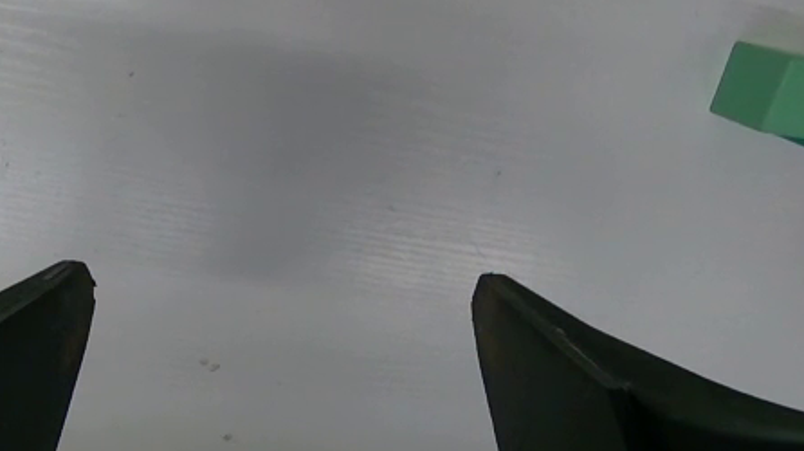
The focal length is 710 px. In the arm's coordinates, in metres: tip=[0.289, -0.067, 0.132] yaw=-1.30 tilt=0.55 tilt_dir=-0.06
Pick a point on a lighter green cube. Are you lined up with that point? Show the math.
Lighter green cube: pixel (785, 94)
Going straight down, the gripper lands at: (229, 133)
Gap right in the picture ≈ 0.203 m
Gap up in the picture ≈ 0.014 m
Picture right, in the arm's axes = (cos(yaw), sin(yaw)) = (cos(-1.30), sin(-1.30)) = (0.267, -0.964)
Picture up, in the arm's axes = (-sin(yaw), cos(yaw)) = (0.964, 0.267)
Move = gap right × picture right + gap up × picture up = 0.203 × (0.267, -0.964) + 0.014 × (0.964, 0.267) = (0.068, -0.192) m
New position = tip + move = (0.289, -0.067) + (0.068, -0.192) = (0.357, -0.259) m
Distance to move = √(0.068² + (-0.192)²) = 0.204 m
Lined up (within 0.02 m)? 0.204 ≥ 0.02, so no
